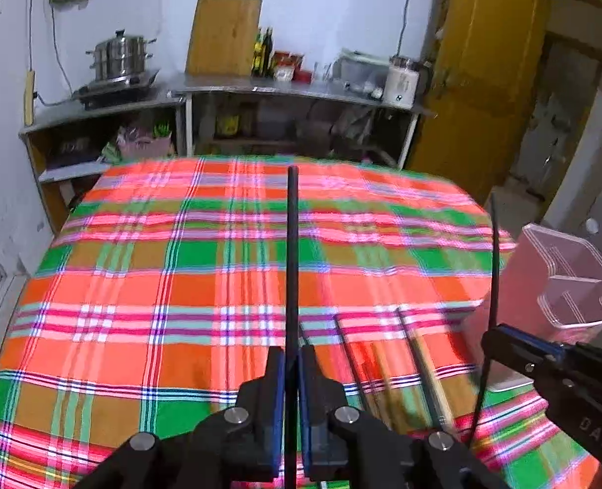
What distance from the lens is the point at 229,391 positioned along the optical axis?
212mm

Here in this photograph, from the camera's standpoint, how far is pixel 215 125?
4.496ft

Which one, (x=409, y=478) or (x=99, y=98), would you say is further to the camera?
(x=99, y=98)

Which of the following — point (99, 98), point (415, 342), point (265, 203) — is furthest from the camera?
point (99, 98)

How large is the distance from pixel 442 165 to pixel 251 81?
1.125m

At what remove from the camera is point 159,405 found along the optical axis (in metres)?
0.190

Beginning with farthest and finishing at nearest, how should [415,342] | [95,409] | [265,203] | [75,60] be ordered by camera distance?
[75,60] > [265,203] > [415,342] > [95,409]

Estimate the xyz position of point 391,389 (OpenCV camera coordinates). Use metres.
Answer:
(0.080, 0.123, 0.234)

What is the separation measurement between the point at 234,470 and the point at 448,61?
1.670 meters

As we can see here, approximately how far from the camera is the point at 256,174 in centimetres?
50.6

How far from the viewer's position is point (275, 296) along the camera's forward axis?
292 millimetres

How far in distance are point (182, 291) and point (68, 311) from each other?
0.125 meters

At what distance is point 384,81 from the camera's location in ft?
4.172

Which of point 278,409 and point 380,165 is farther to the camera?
point 380,165

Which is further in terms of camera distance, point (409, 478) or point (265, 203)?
point (265, 203)

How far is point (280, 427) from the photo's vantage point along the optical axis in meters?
0.072

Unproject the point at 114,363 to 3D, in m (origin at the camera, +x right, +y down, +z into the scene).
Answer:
(-0.156, 0.096, 0.206)

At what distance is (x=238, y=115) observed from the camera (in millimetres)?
1381

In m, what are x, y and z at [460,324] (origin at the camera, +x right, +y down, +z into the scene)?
(0.181, 0.086, 0.303)

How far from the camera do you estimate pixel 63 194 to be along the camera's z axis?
1.130 m

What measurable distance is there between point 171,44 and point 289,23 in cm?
58.5

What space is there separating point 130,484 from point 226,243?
11.87 inches

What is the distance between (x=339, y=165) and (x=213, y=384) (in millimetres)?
475
